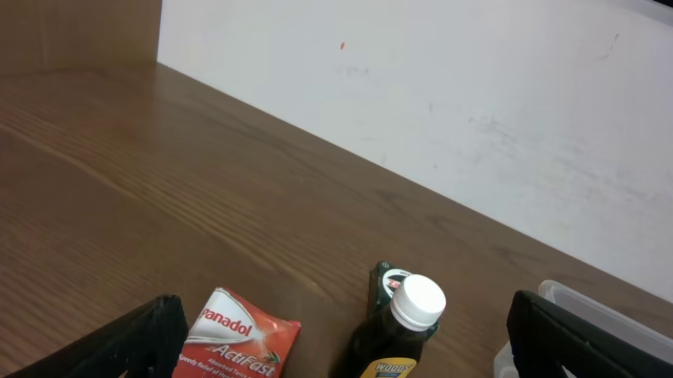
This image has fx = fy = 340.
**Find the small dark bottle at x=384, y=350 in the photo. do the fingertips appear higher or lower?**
Higher

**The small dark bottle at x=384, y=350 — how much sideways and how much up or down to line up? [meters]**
0.029 m right and 0.114 m down

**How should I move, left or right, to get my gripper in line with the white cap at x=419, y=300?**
Right

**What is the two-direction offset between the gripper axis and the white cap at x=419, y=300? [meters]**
0.048 m right and 0.077 m down

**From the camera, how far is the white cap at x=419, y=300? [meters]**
Approx. 0.203 m

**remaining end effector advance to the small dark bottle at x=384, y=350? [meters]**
Approx. 0.078 m

